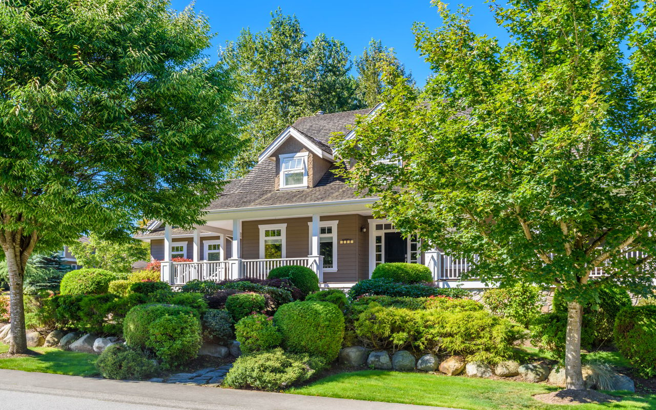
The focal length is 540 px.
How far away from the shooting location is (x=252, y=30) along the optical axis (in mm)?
35219

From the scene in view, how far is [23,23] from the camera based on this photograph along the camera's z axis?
9812mm

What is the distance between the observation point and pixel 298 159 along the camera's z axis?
20.0 m

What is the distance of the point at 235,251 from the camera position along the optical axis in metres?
19.0

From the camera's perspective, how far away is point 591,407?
24.1 feet

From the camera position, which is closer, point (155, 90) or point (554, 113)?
point (554, 113)

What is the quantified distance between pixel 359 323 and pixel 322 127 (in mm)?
13348

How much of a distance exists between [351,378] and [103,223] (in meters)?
5.60

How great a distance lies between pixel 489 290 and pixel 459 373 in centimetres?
307

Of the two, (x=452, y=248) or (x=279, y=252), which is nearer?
(x=452, y=248)

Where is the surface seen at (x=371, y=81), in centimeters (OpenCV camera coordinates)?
(292, -831, 3622)

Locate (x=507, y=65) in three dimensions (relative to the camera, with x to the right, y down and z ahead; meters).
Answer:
(2.88, -2.24, 8.61)

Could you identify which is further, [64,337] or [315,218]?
[315,218]

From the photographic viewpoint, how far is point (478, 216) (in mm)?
7770

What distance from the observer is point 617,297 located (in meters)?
10.2

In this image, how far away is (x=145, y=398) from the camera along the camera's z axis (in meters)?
7.84

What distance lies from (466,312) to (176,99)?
23.4ft

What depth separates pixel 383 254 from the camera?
63.5ft

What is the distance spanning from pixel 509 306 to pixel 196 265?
11879 millimetres

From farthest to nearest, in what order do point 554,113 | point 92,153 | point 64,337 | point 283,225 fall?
point 283,225, point 64,337, point 92,153, point 554,113

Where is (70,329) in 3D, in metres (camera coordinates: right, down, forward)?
(-6.30, 3.05, 13.14)

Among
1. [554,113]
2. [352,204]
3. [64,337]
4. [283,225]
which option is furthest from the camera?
[283,225]

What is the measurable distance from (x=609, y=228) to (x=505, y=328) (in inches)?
101
